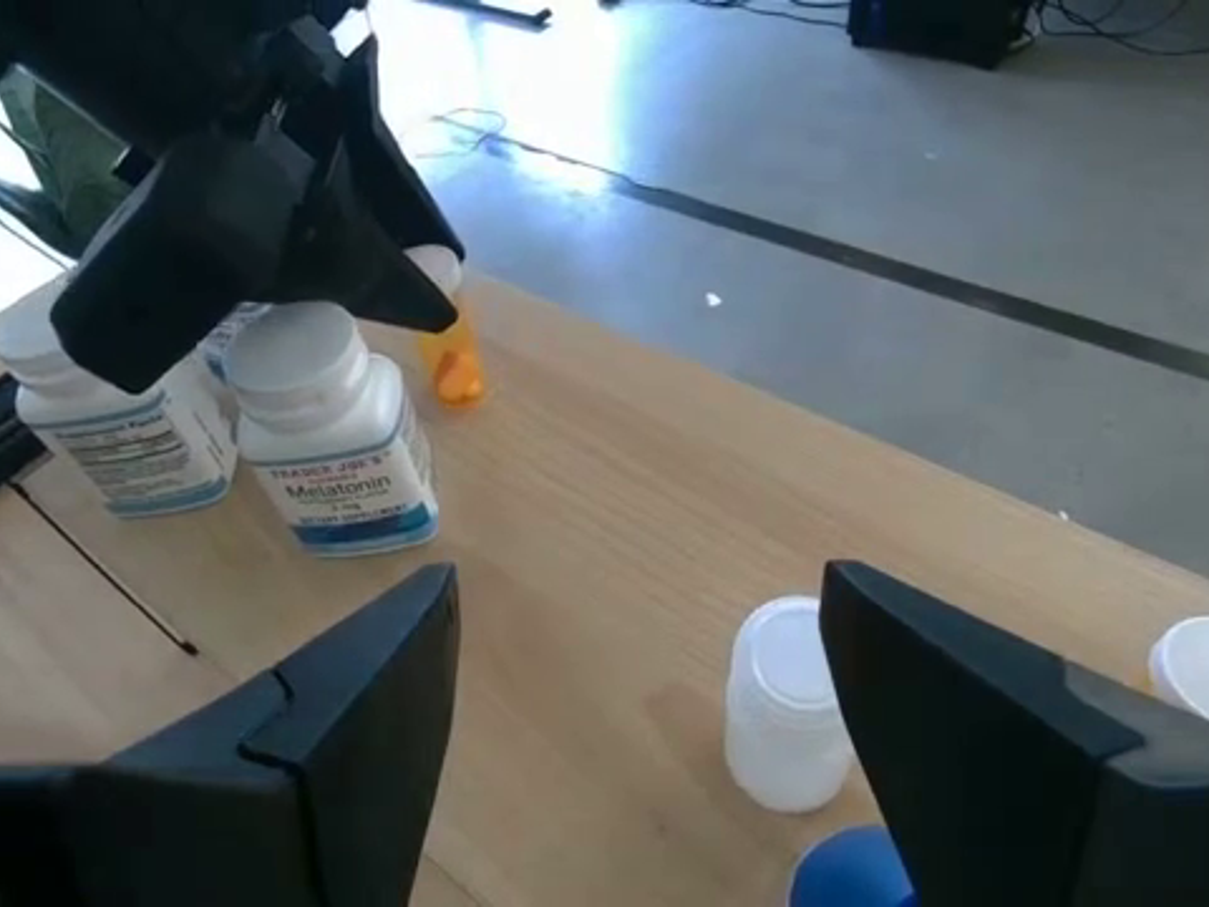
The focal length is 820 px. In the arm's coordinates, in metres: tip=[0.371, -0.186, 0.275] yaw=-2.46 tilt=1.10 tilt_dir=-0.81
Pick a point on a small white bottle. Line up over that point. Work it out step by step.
Small white bottle: pixel (792, 754)
Spot straight below the gripper: (698, 879)
Gap right in the image ≈ 0.023 m
Gap up in the image ≈ 0.015 m
Image right, in the arm's axes = (cos(yaw), sin(yaw)) = (cos(-2.46), sin(-2.46)) = (-0.777, -0.630)
Image up, in the arm's axes = (-sin(yaw), cos(yaw)) = (0.630, -0.777)
Move = gap right × image right + gap up × image up = 0.023 × (-0.777, -0.630) + 0.015 × (0.630, -0.777) = (-0.008, -0.026) m
New position = tip + move = (0.371, -0.186) + (-0.008, -0.026) = (0.363, -0.212) m
Length of the move = √((-0.008)² + (-0.026)²) = 0.027 m
Already lined up (within 0.02 m)? 0.027 ≥ 0.02, so no
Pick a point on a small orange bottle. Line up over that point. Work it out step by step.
Small orange bottle: pixel (449, 348)
Spot straight below the gripper: (698, 879)
Gap right in the image ≈ -0.076 m
Gap up in the image ≈ 0.180 m
Image right, in the arm's axes = (cos(yaw), sin(yaw)) = (cos(-2.46), sin(-2.46)) = (-0.777, -0.630)
Image up, in the arm's axes = (-sin(yaw), cos(yaw)) = (0.630, -0.777)
Move = gap right × image right + gap up × image up = -0.076 × (-0.777, -0.630) + 0.180 × (0.630, -0.777) = (0.172, -0.092) m
New position = tip + move = (0.371, -0.186) + (0.172, -0.092) = (0.543, -0.278) m
Length of the move = √(0.172² + (-0.092)²) = 0.195 m
Already lined up (within 0.02 m)? 0.195 ≥ 0.02, so no
